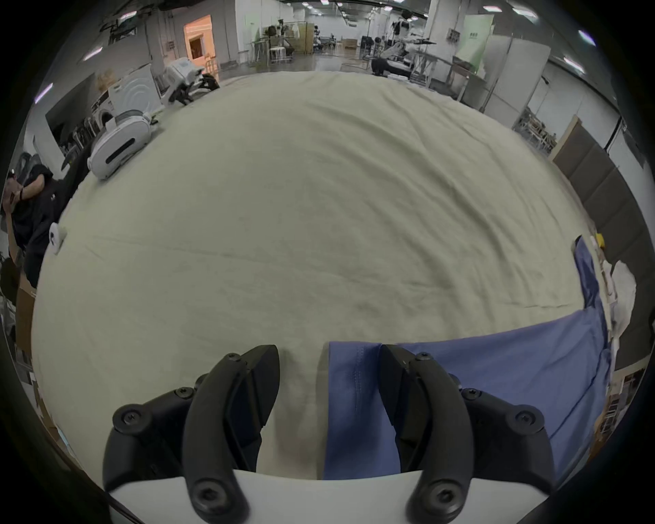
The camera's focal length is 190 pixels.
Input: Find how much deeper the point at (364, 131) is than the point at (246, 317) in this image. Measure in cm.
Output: 9.9
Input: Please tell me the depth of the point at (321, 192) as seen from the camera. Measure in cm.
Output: 14.9
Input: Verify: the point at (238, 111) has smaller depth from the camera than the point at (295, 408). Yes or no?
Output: no
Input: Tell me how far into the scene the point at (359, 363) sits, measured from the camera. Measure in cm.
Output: 10.3
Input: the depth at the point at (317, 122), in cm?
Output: 20.9
